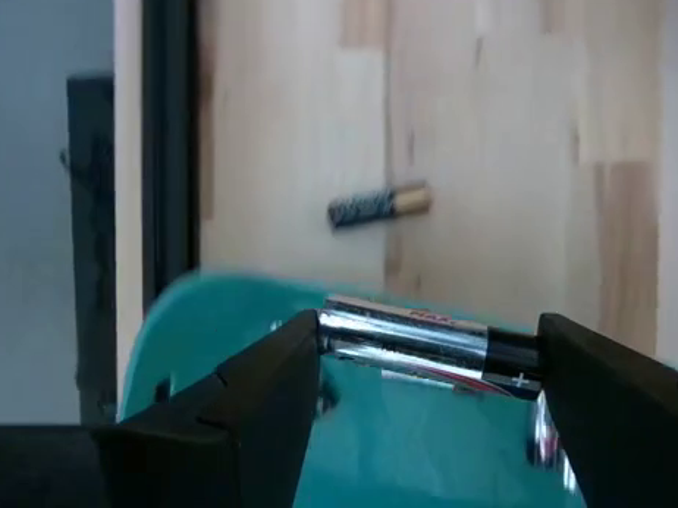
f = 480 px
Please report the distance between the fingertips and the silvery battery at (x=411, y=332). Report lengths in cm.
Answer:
1.2 cm
